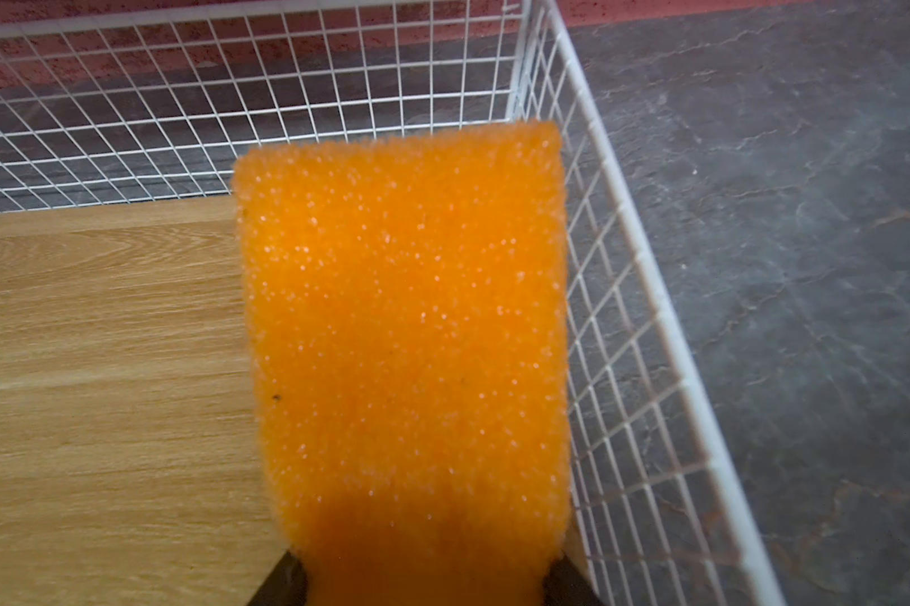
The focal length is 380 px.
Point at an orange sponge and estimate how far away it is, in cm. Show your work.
Pixel: (406, 326)
Edge pixels: (256, 413), (567, 395)
Size in the image = √((567 − 256)² + (413 − 395)²) = 312 px
True size ≈ 6.0 cm
Distance from the camera = focal length × true size ÷ size in the image = 380 × 6.0 ÷ 312 = 7.3 cm
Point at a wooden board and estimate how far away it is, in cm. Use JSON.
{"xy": [60, 350], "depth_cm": 15.3}
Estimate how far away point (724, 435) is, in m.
0.14
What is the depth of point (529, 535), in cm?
7.2
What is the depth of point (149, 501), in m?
0.13
